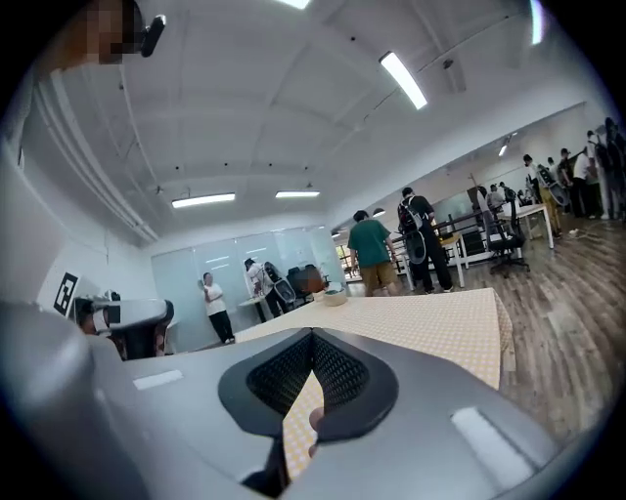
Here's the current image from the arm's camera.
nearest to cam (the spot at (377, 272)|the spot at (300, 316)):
The spot at (300, 316).
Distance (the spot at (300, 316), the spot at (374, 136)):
436 centimetres.
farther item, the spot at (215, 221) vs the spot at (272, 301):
The spot at (215, 221).
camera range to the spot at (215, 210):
340 centimetres.
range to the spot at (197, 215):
312 centimetres.
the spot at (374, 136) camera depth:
306 centimetres.
